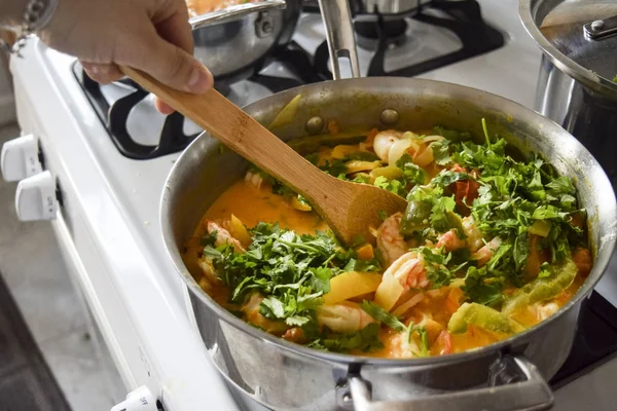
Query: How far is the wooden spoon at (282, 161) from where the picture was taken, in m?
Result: About 0.739 m.
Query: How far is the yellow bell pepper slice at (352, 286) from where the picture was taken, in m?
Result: About 0.714 m.
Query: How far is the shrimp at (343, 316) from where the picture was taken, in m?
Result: About 0.690 m.
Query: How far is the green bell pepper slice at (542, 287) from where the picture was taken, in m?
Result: About 0.714 m.
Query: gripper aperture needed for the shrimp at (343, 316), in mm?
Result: I'd say 20 mm.
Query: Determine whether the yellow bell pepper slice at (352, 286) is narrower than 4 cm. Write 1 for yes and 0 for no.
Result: 1
